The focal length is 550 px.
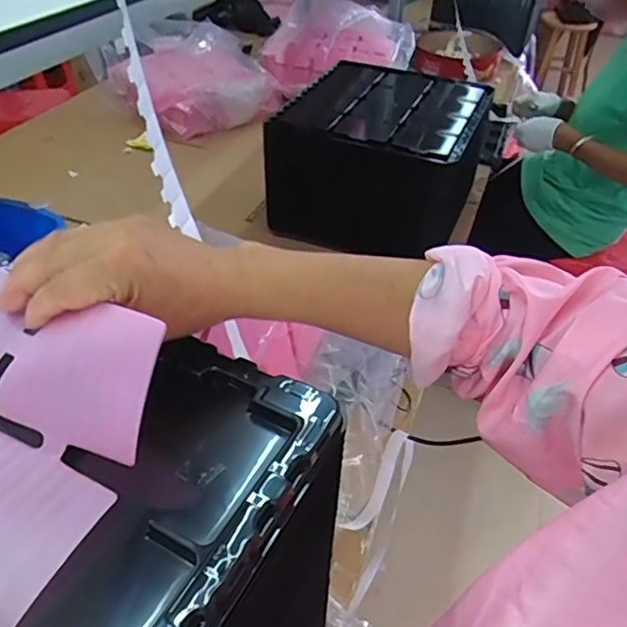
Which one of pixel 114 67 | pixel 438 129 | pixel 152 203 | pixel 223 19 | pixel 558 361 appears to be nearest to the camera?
pixel 558 361

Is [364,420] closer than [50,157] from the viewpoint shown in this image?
Yes

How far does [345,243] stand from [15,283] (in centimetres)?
86.0

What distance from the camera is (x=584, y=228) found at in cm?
136.0

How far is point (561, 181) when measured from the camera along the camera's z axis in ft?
4.377

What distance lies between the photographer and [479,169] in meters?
1.258

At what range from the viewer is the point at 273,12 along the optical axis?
6.462ft

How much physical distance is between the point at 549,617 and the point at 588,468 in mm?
75

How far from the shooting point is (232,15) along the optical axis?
2129 millimetres

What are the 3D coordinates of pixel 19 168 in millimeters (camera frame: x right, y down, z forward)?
(-677, -333, 1275)

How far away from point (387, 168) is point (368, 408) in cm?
42.2

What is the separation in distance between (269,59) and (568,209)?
0.874m

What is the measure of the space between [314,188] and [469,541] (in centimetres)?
99.7

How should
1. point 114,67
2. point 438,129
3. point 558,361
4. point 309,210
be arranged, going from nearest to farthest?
1. point 558,361
2. point 438,129
3. point 309,210
4. point 114,67

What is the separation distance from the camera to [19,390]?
28.4cm

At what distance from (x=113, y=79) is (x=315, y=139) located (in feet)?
2.653

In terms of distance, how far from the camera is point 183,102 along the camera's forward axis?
134.9cm

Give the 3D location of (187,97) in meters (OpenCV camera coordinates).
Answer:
(-0.308, -0.527, 1.347)

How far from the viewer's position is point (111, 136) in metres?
1.386

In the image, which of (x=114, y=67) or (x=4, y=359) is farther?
(x=114, y=67)

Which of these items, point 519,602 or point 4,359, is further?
point 4,359

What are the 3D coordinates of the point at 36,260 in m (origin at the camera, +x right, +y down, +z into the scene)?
(-0.149, -0.028, 0.297)

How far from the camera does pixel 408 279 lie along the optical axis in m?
0.330
